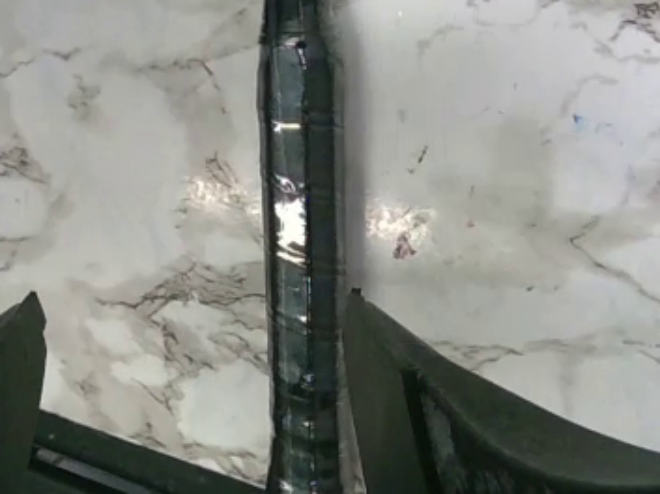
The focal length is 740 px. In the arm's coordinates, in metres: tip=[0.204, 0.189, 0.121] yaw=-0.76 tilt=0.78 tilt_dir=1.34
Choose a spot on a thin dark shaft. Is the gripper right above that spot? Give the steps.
Thin dark shaft: pixel (298, 66)
Spot straight below the gripper: (331, 229)
Gap right in the picture ≈ -0.009 m
Gap up in the picture ≈ 0.050 m
Picture right, in the arm's axes = (cos(yaw), sin(yaw)) = (cos(-0.76), sin(-0.76)) = (0.725, -0.689)
Picture up, in the arm's axes = (-sin(yaw), cos(yaw)) = (0.689, 0.725)
Move = gap right × picture right + gap up × picture up = -0.009 × (0.725, -0.689) + 0.050 × (0.689, 0.725) = (0.028, 0.042) m
New position = tip + move = (0.204, 0.189) + (0.028, 0.042) = (0.232, 0.231) m
Length of the move = √(0.028² + 0.042²) = 0.050 m
Lined up (within 0.02 m)? 0.050 ≥ 0.02, so no
